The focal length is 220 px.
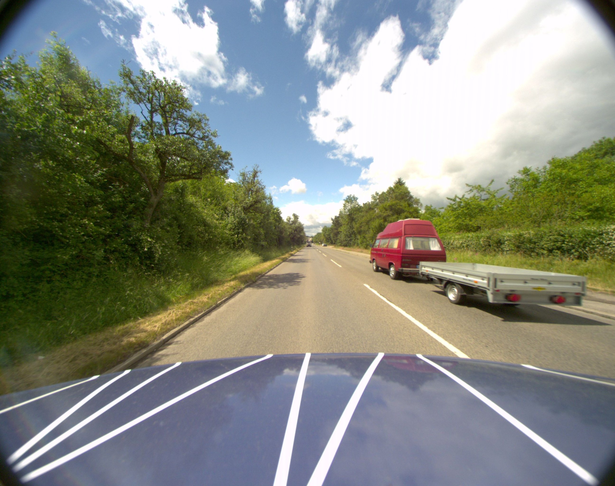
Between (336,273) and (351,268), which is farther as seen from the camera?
(351,268)

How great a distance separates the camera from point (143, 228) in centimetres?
834

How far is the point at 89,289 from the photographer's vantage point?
20.3 feet

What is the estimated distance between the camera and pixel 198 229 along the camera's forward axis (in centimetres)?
1385

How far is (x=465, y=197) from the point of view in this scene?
1973cm

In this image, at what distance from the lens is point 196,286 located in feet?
26.9

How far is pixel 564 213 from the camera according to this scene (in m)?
14.5

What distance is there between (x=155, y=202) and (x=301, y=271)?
25.4 feet

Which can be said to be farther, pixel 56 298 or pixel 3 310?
pixel 56 298

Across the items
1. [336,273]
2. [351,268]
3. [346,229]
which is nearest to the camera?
[336,273]

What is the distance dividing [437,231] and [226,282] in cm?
900

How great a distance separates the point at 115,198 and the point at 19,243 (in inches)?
116

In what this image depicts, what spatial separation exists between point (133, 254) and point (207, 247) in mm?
6719

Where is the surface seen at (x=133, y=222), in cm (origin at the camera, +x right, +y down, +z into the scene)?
(-634, -84, 781)

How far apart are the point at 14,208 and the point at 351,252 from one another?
3472 centimetres

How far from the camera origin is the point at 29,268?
5649 millimetres

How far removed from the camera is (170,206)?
9312 millimetres

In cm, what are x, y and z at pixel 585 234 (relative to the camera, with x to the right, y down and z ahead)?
(1207, -49, 940)

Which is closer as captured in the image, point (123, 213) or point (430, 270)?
point (430, 270)

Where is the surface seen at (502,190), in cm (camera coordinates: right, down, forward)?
(1674, -470, 1863)

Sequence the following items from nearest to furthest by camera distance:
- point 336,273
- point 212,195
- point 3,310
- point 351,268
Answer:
point 3,310
point 336,273
point 351,268
point 212,195

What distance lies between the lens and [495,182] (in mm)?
19392

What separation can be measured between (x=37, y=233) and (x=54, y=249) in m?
0.52
